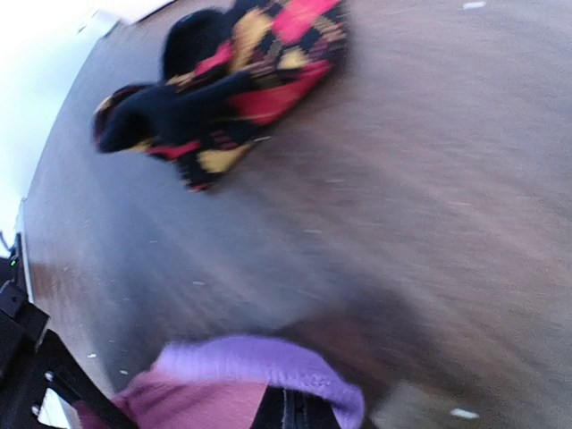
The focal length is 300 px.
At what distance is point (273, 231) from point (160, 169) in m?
0.095

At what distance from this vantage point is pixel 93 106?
29.0 centimetres

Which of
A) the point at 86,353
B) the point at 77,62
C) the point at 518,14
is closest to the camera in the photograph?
the point at 518,14

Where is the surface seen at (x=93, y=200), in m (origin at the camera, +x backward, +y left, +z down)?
(-0.220, 0.167, -0.010)

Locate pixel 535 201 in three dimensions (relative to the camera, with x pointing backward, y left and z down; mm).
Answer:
(-71, -74, -3)

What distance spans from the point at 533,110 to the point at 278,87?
0.089m

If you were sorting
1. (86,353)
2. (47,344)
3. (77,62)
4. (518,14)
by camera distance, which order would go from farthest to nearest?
(77,62) → (86,353) → (47,344) → (518,14)

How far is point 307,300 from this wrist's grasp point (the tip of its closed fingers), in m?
0.026

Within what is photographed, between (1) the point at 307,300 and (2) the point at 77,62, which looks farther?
(2) the point at 77,62

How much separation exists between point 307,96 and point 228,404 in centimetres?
13.3

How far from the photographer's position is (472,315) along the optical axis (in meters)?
0.074

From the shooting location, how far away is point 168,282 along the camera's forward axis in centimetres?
14.3

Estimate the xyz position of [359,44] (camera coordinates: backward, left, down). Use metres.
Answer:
(-0.117, -0.030, -0.074)

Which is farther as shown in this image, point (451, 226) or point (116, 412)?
point (116, 412)

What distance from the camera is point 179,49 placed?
0.506ft

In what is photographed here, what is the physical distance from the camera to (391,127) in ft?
0.333

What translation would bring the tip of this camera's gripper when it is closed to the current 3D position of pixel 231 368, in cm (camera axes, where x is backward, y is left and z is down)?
(-0.6, 2.3, 0.2)

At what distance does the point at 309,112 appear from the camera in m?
0.122

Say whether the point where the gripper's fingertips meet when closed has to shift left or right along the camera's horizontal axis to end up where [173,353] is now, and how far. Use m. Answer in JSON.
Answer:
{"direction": "left", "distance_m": 0.055}

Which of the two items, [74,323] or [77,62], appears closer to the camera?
[74,323]

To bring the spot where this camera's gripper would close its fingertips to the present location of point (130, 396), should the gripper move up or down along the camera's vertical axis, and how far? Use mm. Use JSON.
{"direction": "down", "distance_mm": 49}

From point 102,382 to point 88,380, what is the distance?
0.183 ft

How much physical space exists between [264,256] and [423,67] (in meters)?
0.096

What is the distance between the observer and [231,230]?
0.128 m

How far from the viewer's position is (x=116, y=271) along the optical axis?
174 millimetres

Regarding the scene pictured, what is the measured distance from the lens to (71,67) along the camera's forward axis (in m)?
0.440

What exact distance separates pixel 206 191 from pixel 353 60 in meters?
0.091
